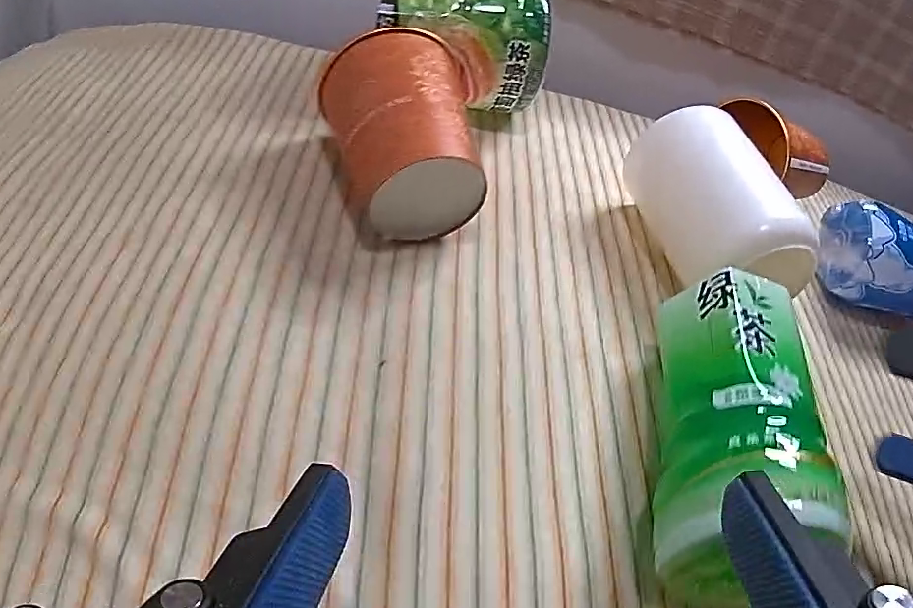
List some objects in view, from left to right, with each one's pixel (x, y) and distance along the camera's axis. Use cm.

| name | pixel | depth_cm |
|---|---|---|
| orange paper cup | [392, 101] | 23.8 |
| white plastic container | [712, 202] | 26.7 |
| orange paper cup | [765, 127] | 35.1 |

